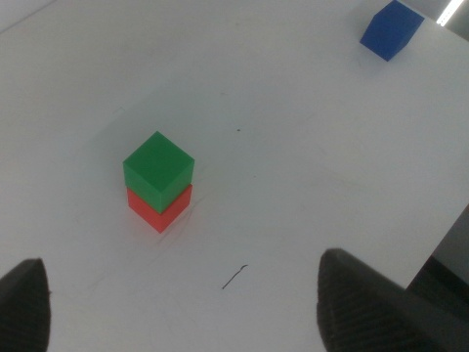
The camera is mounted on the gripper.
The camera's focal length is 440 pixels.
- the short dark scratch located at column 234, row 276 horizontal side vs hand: right
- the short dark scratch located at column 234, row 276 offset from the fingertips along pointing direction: 308 millimetres
